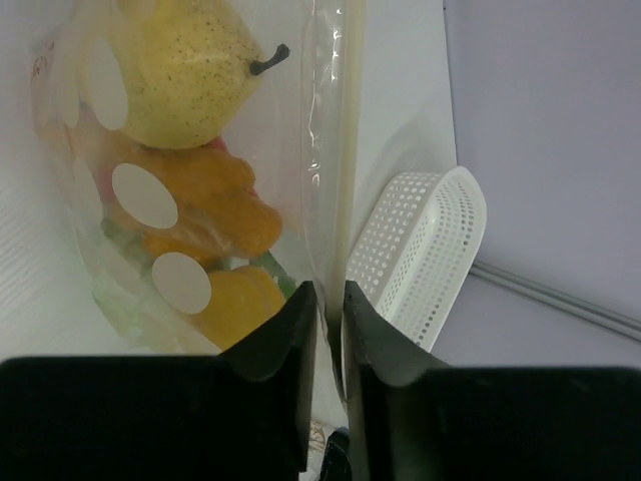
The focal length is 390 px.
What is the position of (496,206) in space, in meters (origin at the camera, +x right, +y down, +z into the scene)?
(0.320, -0.064, 0.731)

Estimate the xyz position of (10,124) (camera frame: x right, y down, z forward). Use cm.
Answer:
(-18.9, -7.0, 23.3)

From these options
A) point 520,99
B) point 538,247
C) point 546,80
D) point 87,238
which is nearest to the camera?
point 87,238

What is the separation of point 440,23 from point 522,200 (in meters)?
0.33

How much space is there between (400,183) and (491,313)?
47.4 cm

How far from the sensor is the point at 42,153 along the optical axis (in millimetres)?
249

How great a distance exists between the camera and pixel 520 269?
0.82 m

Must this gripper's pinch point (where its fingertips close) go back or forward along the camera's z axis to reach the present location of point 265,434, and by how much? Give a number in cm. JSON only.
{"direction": "back", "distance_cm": 9.2}

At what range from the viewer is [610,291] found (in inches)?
27.34

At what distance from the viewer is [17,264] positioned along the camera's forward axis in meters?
0.26

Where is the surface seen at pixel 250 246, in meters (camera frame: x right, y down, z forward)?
(-0.034, 0.002, 0.178)

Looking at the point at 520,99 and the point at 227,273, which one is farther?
the point at 520,99

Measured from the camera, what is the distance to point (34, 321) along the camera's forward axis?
279 millimetres

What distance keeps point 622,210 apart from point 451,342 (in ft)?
1.32

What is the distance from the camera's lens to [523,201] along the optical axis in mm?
678

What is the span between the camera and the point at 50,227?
267mm

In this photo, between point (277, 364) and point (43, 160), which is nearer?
point (277, 364)

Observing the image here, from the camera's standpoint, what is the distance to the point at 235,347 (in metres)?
0.09

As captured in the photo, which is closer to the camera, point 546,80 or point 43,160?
point 43,160

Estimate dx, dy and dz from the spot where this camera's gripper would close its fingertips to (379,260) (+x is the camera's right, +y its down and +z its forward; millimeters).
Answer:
(65, 4, 334)

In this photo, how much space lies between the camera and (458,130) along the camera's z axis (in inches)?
25.88

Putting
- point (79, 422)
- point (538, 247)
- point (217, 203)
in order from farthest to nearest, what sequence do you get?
point (538, 247) > point (217, 203) > point (79, 422)

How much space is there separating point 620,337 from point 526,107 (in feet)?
1.61

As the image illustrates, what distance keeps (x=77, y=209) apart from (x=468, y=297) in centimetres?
80.3

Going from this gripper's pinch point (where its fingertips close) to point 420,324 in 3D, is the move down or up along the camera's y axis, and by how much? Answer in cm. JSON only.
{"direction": "down", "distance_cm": 11.9}

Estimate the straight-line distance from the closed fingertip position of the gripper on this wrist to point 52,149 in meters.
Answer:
0.22

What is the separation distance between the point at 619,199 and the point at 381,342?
62.6 centimetres
